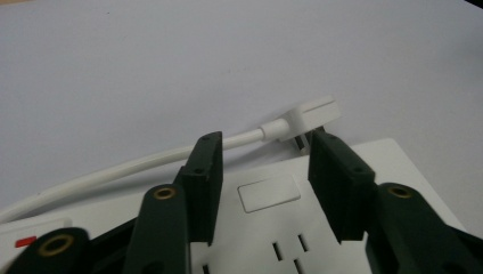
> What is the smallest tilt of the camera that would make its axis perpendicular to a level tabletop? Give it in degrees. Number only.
37
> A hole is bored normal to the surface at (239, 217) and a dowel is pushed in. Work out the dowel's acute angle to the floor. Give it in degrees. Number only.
89
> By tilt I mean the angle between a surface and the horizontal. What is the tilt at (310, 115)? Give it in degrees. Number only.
27
